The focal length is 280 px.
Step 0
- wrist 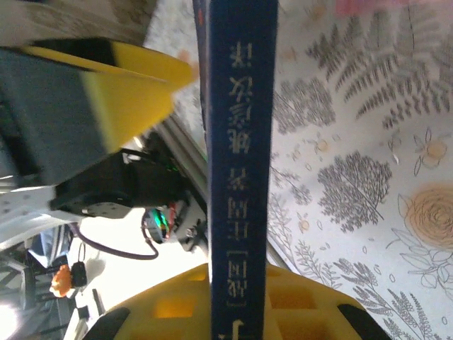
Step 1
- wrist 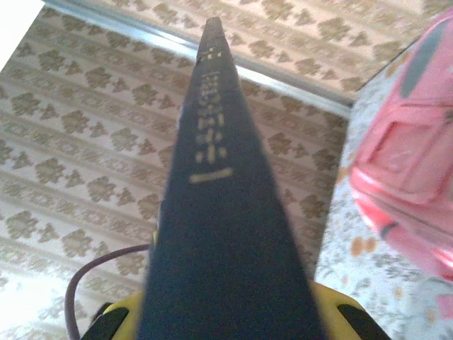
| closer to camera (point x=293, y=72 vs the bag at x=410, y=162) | the bag at x=410, y=162 |
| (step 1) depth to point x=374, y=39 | 24 inches |
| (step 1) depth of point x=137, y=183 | 28 inches |
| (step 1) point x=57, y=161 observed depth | 28 inches |
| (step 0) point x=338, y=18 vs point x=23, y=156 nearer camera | point x=23, y=156 |
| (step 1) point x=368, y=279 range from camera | 18 inches |
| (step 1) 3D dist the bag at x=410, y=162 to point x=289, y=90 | 22 inches |
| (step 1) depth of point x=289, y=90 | 32 inches |
